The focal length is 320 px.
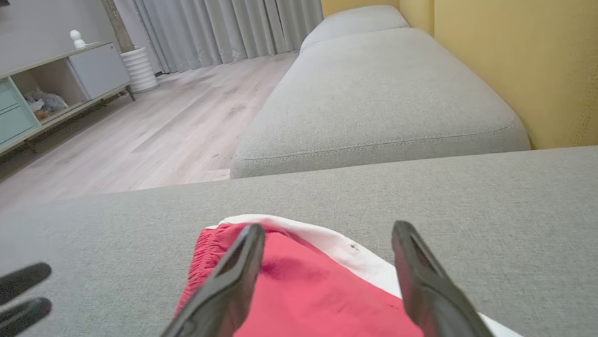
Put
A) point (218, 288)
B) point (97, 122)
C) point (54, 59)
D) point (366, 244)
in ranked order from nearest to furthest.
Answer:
1. point (218, 288)
2. point (366, 244)
3. point (54, 59)
4. point (97, 122)

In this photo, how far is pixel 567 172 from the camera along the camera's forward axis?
0.309m

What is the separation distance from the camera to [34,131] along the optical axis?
2087 mm

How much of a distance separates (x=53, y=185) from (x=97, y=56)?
140.1 cm

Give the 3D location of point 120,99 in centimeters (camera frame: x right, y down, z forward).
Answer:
(-167.7, -64.2, 319.7)

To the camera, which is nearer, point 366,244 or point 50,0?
point 366,244

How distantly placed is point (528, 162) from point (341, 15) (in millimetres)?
2149

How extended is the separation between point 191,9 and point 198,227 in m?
3.842

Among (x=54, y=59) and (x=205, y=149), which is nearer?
(x=205, y=149)

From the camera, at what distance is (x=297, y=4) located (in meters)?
3.452

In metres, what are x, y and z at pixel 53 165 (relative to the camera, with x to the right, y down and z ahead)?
(-1.412, -0.010, 1.914)

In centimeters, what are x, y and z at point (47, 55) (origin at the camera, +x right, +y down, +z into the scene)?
(-193.2, -86.0, 263.1)

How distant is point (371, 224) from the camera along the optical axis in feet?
0.950

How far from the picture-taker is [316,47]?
4.406 ft

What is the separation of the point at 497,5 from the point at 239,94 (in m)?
1.966

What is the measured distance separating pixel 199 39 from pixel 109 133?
1902mm

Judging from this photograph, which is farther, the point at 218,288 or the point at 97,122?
the point at 97,122

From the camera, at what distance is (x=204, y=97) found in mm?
2592

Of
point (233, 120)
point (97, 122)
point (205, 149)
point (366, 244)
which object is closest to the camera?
point (366, 244)

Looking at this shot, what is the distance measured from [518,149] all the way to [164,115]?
227.5 centimetres

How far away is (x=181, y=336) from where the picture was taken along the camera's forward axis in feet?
0.214

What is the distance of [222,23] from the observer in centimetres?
364.8

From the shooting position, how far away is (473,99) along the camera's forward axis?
594mm
